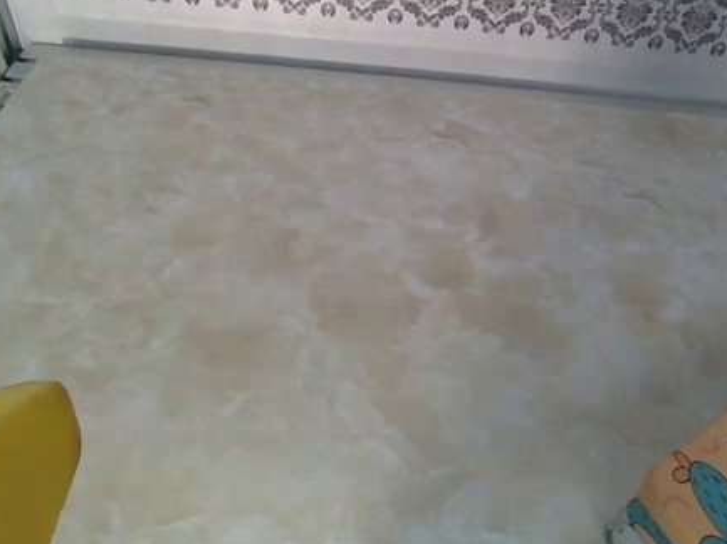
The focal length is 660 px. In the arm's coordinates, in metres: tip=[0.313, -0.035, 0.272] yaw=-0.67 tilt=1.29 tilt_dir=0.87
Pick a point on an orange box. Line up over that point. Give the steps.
Orange box: pixel (685, 526)
Spot straight below the gripper: below the picture
Error right in the picture ≈ 0.139 m
Error up in the picture ≈ 0.059 m
Picture right, in the arm's axes = (cos(yaw), sin(yaw)) = (cos(-0.67), sin(-0.67)) = (0.784, -0.621)
Picture up, in the arm's axes = (-sin(yaw), cos(yaw)) = (0.621, 0.784)
Move = error right * picture right + error up * picture up = 0.139 * (0.784, -0.621) + 0.059 * (0.621, 0.784) = (0.146, -0.040) m
New position = tip + move = (0.313, -0.035) + (0.146, -0.040) = (0.459, -0.075) m
Distance to move = sqrt(0.146^2 + (-0.040)^2) = 0.151 m
Already lined up (within 0.02 m)? 0.151 >= 0.02, so no
